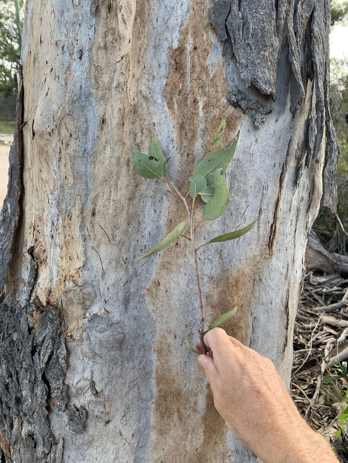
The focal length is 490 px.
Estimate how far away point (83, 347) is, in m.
0.690
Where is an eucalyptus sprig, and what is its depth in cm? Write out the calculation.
Position in the image: (197, 189)
Edge pixels: (204, 352), (221, 122)
Size in the image = √((221 - 204)² + (352 - 122)²) = 231 px
Physical size ≈ 30.0 cm
Distance from the camera = focal length × physical size / size in the image = 490 × 30.0 / 231 = 63.6 cm
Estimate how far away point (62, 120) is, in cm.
67.3
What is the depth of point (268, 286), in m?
0.759
